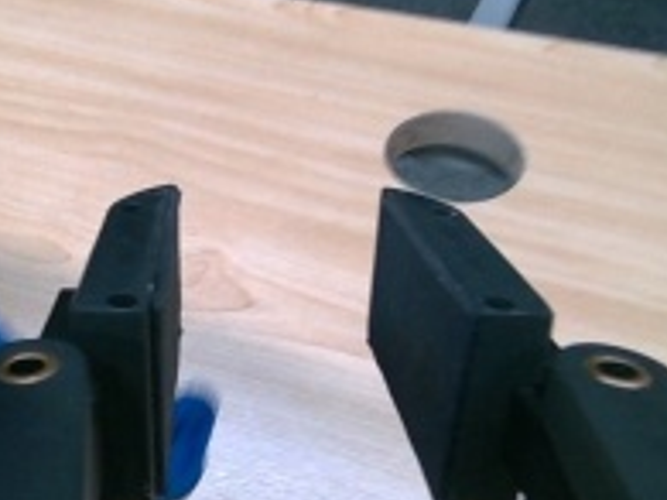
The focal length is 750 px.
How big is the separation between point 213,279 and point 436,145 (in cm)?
10.2

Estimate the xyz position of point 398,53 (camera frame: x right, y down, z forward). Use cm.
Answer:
(2.7, -8.5, 32.6)

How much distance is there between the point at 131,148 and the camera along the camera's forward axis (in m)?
0.29

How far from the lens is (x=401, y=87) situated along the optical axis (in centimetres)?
31.2

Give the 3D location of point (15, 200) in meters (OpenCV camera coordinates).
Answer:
(-0.120, -0.019, 0.267)

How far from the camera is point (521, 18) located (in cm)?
145.1

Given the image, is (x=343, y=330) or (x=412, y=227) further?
(x=343, y=330)

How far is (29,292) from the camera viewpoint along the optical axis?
0.24 meters

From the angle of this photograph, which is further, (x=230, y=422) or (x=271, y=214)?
(x=271, y=214)

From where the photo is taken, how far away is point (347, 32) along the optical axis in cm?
33.7

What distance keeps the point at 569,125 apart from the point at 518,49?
50mm

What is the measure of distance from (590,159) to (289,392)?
144 millimetres

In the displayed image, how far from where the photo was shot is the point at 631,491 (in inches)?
2.39

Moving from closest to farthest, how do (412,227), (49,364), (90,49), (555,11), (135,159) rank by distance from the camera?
(49,364) < (412,227) < (135,159) < (90,49) < (555,11)

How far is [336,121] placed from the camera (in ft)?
0.97

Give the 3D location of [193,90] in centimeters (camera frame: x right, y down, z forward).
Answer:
(-6.0, -6.8, 30.9)

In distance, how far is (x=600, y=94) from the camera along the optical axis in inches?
12.15

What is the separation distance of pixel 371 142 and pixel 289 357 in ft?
0.33

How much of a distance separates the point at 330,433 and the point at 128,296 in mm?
145

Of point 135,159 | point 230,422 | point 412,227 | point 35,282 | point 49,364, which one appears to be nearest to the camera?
point 49,364

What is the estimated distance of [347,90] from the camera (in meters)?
0.31

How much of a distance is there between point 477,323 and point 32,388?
0.144ft

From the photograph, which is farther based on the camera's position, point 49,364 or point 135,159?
point 135,159
